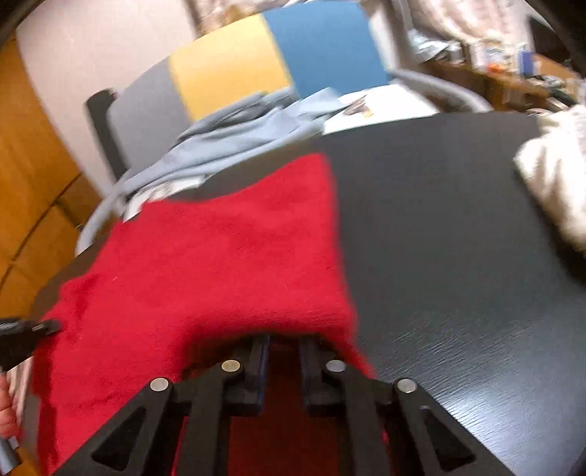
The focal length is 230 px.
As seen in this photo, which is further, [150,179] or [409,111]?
[150,179]

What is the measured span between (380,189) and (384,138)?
0.120m

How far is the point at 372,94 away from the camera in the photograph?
61.8cm

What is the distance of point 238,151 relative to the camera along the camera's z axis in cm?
61.5

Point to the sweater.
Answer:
(231, 258)

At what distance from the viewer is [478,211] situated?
16.7cm

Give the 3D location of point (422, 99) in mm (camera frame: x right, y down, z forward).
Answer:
(412, -449, 562)

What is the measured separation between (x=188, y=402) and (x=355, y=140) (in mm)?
335

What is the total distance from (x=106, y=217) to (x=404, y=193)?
35.39 inches

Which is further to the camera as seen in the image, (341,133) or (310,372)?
(341,133)

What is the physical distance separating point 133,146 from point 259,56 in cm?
62.9

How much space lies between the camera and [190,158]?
2.115 ft

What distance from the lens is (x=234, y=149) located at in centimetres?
61.8

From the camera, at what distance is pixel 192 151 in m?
0.658

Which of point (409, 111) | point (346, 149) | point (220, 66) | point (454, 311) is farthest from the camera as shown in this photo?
point (220, 66)

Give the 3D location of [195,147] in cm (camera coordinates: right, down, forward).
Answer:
(-30.6, -29.3, 66.1)

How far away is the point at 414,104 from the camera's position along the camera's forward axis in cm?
54.6

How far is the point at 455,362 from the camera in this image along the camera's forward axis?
0.103 metres
